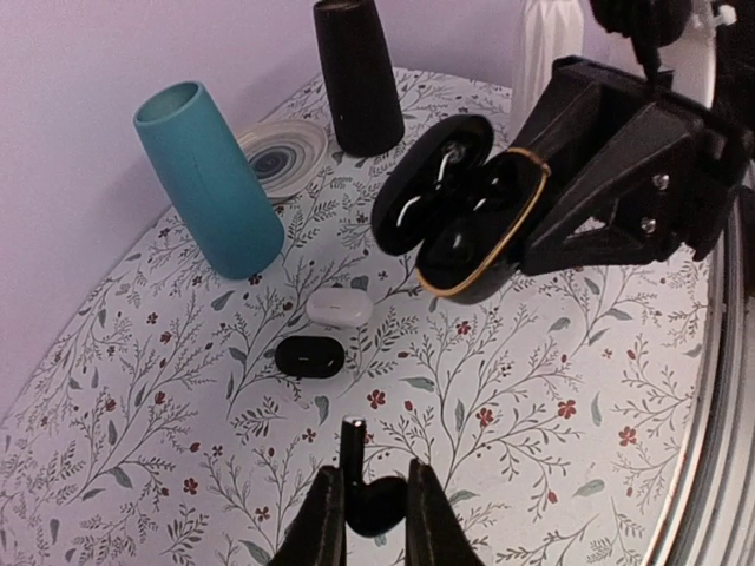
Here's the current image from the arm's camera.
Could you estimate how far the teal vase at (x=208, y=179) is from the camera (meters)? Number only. 0.335
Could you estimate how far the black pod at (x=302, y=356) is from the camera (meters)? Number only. 0.355
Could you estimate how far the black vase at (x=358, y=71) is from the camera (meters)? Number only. 0.433
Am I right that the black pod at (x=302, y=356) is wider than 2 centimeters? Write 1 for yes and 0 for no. 1
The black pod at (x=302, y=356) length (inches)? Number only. 2.6
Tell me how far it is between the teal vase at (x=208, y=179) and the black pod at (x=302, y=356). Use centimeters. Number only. 18.1
